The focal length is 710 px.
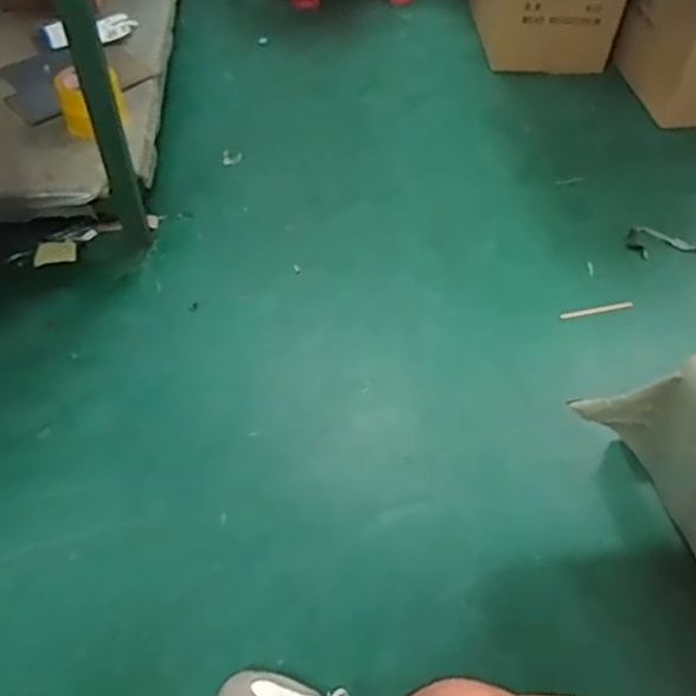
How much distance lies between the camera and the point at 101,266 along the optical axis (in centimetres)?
132.0

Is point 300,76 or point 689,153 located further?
point 300,76

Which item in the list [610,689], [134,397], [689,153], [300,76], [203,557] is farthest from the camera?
[300,76]

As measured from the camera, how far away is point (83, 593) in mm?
971

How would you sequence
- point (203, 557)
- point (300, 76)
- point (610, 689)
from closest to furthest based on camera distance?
point (610, 689), point (203, 557), point (300, 76)

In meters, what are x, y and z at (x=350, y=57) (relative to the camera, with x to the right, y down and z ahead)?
(0.006, -0.763, 1.813)

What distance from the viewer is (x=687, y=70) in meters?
1.514

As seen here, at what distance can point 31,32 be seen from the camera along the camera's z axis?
1532 mm

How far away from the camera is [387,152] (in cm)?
158.7

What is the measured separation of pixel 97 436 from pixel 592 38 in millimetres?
1442

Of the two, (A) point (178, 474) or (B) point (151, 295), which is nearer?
(A) point (178, 474)

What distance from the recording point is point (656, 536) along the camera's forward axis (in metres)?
1.016

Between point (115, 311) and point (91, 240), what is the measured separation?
7.29 inches

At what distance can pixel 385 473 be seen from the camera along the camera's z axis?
1.073 m

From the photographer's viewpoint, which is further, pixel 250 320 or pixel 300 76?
pixel 300 76

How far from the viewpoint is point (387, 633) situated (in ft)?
3.124

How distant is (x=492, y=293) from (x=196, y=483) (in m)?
0.639

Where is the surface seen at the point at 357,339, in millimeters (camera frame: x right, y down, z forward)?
(17, -16, 1241)

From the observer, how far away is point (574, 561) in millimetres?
1002

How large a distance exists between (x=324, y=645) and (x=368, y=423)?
0.325 m

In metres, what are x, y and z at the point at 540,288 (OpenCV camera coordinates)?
(0.367, -0.114, 1.332)

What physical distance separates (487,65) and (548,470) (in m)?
1.141

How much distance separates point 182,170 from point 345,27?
77.2 centimetres
